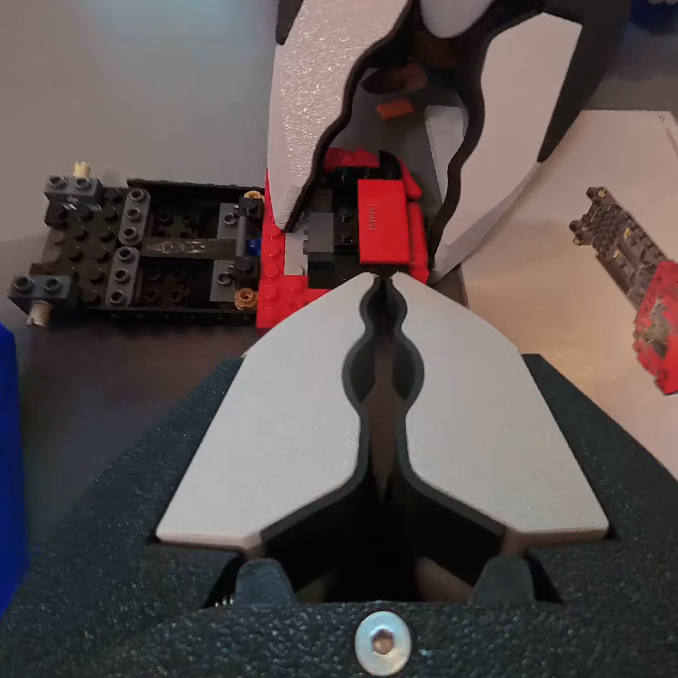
### Checking: how far is pixel <589, 22> from my camera right now? Answer in a sentence.
From where the picture was taken, pixel <589, 22> is about 0.131 meters away.

### Depth of pixel <405, 198> from the viewer? Answer in a sentence.
Seen from the camera, pixel <405, 198> lies at a depth of 0.167 meters.

### How much farther into the scene does pixel <328, 122> lie than pixel <253, 427>? Answer in a sentence.
How much farther pixel <328, 122> is than pixel <253, 427> from the camera: 0.060 meters.

### So how far away from us is pixel <549, 590> in this picture? Answer in a sentence.
From where the picture was taken, pixel <549, 590> is about 0.058 meters away.

### What is the distance between the camera and pixel <238, 294>? Answer in a sentence.
As far as I can tell, pixel <238, 294> is 0.161 meters from the camera.

### Find the distance between pixel <604, 612> and the camera. Answer in a sentence.
Relative to the camera, pixel <604, 612> sits at a depth of 0.054 meters.

